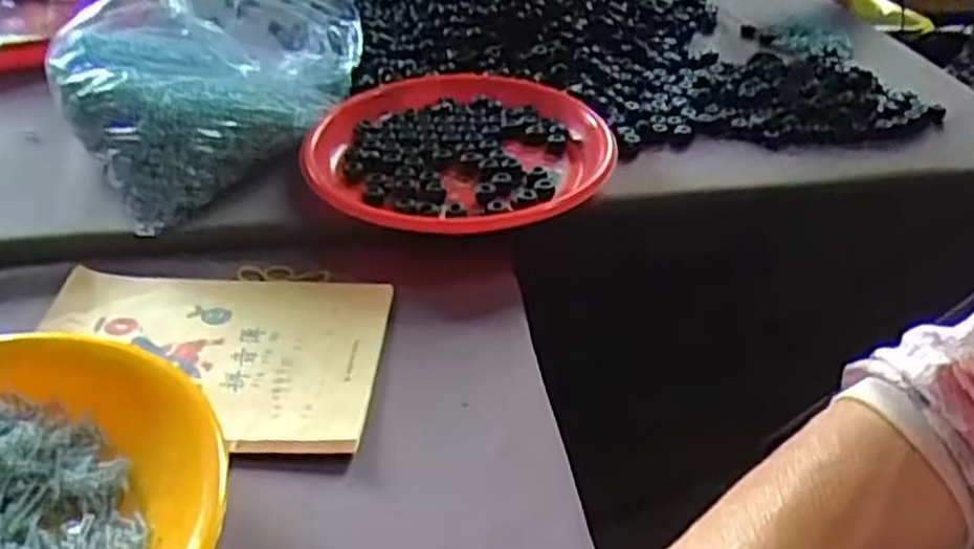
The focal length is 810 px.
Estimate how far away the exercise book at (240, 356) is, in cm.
47.8
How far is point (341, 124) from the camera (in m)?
0.587
